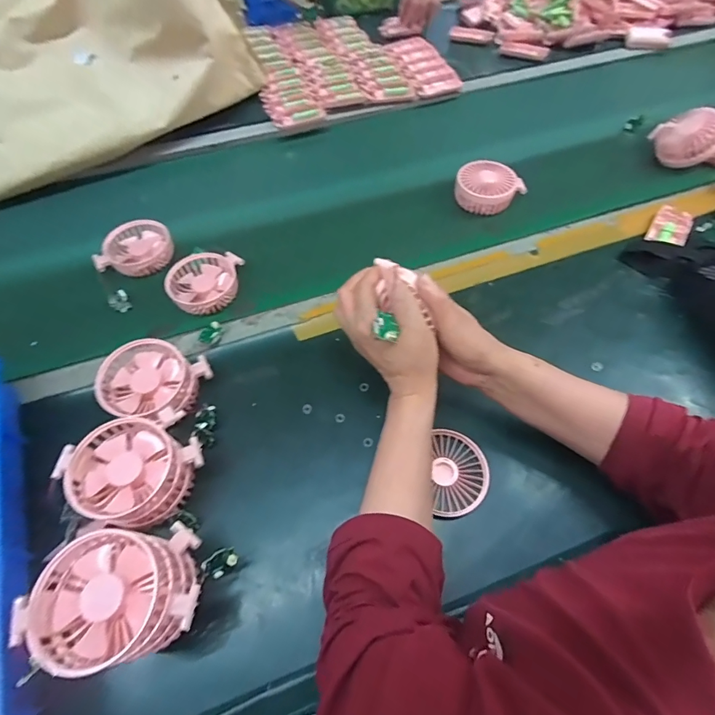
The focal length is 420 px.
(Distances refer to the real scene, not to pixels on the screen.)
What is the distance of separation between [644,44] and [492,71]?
0.331 meters

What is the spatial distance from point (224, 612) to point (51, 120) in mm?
823

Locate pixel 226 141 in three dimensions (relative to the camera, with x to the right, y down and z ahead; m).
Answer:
(-0.241, -0.397, 0.764)

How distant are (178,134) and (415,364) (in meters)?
0.676

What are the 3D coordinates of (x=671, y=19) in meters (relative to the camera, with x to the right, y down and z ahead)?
(0.688, -0.740, 0.911)

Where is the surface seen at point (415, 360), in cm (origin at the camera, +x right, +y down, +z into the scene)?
(5.2, 0.3, 37.4)

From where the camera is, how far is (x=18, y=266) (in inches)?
24.56

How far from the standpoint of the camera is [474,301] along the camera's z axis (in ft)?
1.800

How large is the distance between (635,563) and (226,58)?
92.8 cm

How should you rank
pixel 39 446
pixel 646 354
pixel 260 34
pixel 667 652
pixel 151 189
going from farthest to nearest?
pixel 260 34 > pixel 151 189 > pixel 646 354 > pixel 39 446 > pixel 667 652

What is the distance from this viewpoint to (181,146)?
75.6 centimetres

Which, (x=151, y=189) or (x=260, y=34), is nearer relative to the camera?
(x=151, y=189)

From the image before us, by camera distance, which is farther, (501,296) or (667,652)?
(501,296)

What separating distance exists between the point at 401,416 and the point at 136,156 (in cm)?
70.0

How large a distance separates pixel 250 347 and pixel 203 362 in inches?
2.36

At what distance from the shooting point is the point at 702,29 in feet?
2.998

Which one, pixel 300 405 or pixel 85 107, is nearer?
pixel 300 405

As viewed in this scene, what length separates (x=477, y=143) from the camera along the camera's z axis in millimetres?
808

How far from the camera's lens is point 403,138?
2.606ft

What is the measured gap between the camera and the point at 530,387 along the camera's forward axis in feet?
1.302

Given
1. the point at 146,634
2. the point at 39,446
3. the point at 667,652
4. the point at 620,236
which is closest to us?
the point at 667,652

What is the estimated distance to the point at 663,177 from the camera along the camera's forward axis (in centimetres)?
71.1

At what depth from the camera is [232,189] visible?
71.4 centimetres
